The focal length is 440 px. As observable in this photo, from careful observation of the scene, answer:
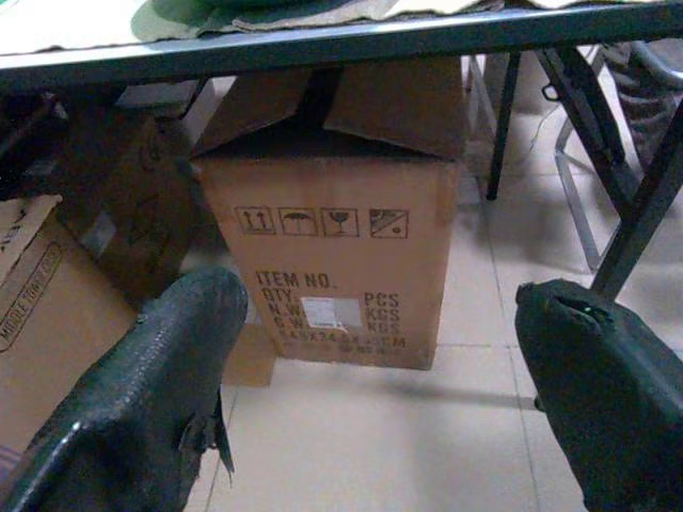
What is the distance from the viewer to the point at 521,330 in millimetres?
100

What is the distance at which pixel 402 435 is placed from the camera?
0.774 m

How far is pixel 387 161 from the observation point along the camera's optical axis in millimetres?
490

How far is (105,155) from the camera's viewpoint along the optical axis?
2.841ft

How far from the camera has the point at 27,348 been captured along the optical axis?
0.452 meters

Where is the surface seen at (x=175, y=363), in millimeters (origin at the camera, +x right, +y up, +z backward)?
(-26, -17, -68)

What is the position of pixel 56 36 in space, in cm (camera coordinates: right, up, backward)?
(-22.2, 16.5, -33.5)

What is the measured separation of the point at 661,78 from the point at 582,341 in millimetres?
818

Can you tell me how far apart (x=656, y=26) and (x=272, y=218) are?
1.437 feet

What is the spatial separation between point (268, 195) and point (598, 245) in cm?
79.1

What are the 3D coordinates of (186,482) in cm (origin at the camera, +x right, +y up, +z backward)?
(-2.7, -3.9, -7.2)

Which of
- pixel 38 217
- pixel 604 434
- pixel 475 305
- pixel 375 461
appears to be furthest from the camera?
pixel 475 305

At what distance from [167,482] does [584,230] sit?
3.550 ft

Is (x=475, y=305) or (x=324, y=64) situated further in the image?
(x=475, y=305)

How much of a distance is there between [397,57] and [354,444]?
0.683 m

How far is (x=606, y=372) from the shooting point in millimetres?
70

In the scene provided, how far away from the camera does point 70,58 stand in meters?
0.306

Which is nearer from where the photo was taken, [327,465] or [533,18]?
[533,18]

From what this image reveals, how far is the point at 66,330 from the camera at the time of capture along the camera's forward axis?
50.5 cm

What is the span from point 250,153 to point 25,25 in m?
0.229

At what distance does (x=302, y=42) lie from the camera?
0.269m

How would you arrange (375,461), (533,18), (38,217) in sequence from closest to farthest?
(533,18)
(38,217)
(375,461)
